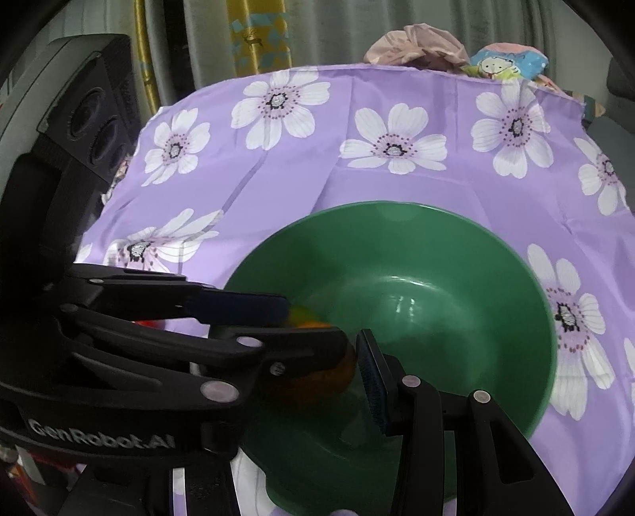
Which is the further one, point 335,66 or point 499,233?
point 335,66

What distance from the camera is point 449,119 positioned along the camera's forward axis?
1.346 ft

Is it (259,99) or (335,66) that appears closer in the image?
(335,66)

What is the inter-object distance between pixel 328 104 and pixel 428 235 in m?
0.45

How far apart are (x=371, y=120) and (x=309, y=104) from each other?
14.6 cm

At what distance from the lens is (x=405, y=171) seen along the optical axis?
39.4 centimetres

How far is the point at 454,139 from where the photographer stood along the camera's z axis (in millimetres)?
430

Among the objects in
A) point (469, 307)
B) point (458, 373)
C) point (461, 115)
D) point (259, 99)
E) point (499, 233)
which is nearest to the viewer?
point (458, 373)

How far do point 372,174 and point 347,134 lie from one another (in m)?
0.16

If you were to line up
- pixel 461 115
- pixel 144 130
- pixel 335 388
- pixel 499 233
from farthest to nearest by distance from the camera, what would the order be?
pixel 144 130 > pixel 461 115 > pixel 499 233 > pixel 335 388

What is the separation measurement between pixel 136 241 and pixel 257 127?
38.5 cm

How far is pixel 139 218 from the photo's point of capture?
0.40m

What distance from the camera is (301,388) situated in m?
0.11

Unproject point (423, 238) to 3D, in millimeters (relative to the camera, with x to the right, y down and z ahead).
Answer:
(89, -28, 189)

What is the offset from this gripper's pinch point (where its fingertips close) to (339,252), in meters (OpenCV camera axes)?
(0.018, -0.053, 0.079)

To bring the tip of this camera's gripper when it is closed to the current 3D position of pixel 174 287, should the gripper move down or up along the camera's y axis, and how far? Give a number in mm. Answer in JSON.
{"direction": "up", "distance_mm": 29}

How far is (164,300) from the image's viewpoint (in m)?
0.10

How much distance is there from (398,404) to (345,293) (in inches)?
5.71

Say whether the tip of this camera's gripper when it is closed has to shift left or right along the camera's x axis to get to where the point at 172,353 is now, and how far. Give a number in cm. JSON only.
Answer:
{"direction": "left", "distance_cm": 3.7}

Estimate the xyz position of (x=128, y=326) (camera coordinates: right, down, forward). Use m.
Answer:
(-0.051, 0.015, 0.051)

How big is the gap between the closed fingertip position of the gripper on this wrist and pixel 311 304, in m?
0.08

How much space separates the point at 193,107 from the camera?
1.659 feet

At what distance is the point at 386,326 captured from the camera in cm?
19.1

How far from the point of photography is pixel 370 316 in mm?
198

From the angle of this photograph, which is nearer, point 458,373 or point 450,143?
point 458,373

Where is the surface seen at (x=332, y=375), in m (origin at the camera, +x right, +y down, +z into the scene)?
(0.008, 0.050, 0.110)

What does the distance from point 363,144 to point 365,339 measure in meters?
0.49
